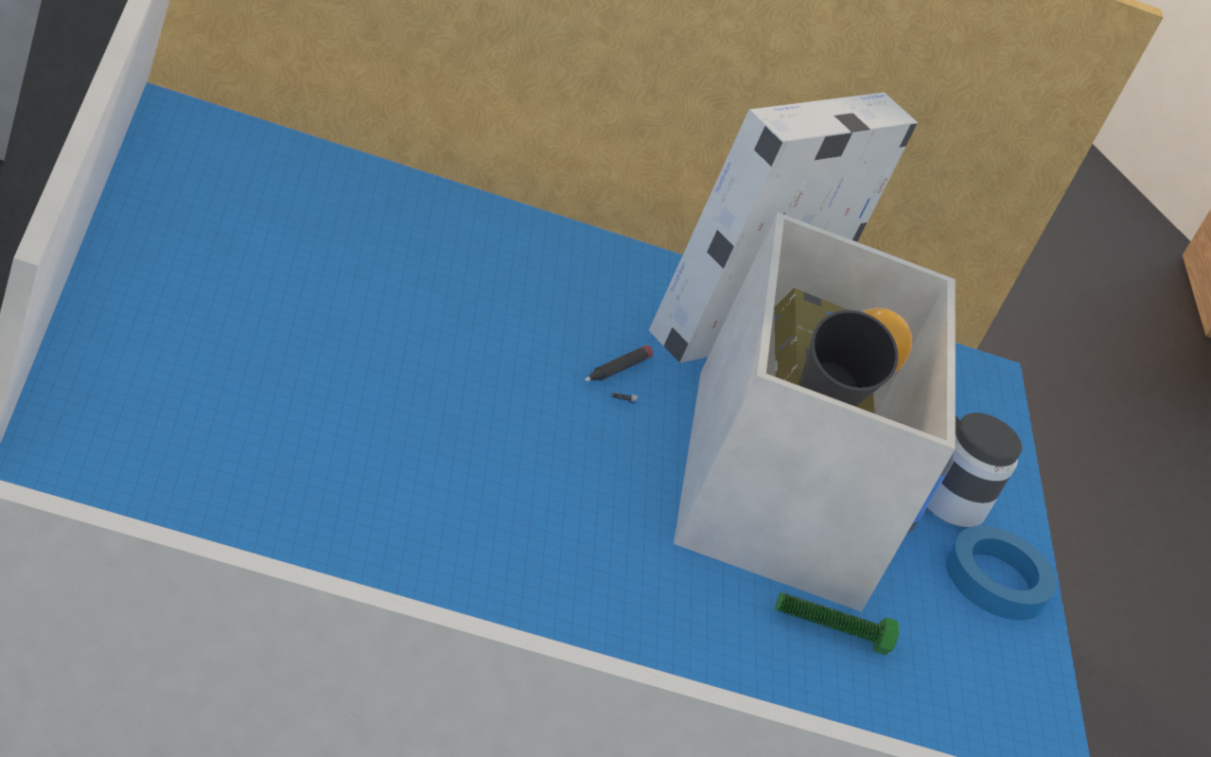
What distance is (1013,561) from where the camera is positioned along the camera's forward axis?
8.021 feet

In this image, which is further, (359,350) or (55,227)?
(359,350)

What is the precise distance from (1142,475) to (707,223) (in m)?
2.053

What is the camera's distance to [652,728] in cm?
195.1

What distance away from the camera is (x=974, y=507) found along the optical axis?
2447 mm

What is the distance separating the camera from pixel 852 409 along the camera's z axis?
2.169 m

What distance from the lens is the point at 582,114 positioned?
2796mm

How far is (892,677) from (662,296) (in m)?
0.575

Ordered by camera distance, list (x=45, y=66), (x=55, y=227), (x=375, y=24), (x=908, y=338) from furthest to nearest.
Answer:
(x=45, y=66), (x=375, y=24), (x=908, y=338), (x=55, y=227)

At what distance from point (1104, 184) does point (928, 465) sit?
311.0cm

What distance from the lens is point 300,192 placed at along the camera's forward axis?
2528 mm

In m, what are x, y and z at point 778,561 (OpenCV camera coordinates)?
(0.169, 0.180, 2.279)

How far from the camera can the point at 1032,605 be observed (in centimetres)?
237.0

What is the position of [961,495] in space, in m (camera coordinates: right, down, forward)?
(0.374, 0.123, 2.438)

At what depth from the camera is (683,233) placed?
2891mm

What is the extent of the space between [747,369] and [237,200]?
24.17 inches

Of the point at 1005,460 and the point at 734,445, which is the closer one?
the point at 734,445
